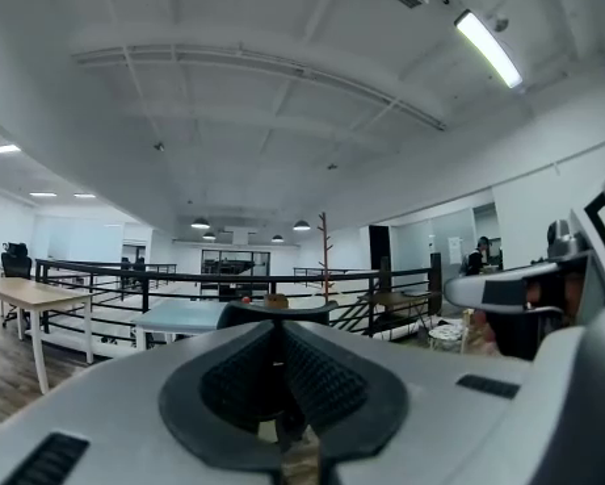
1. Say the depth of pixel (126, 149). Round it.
The camera is 278cm from pixel (126, 149).
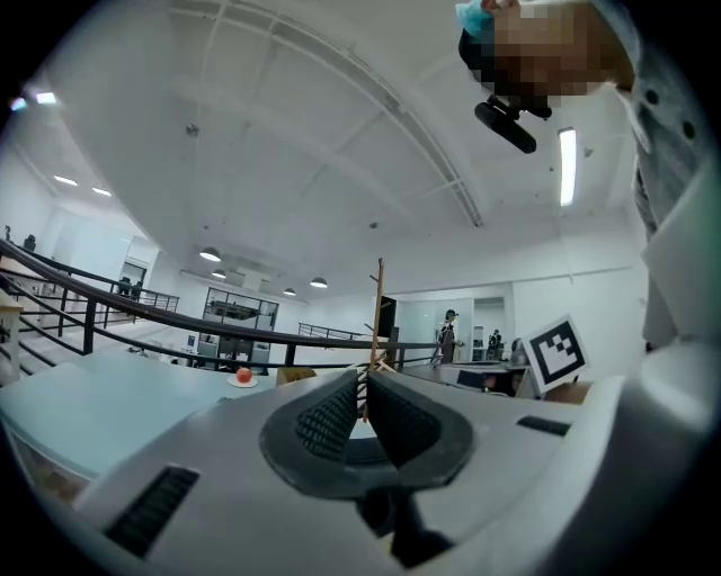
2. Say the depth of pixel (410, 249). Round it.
The camera is 451cm from pixel (410, 249).
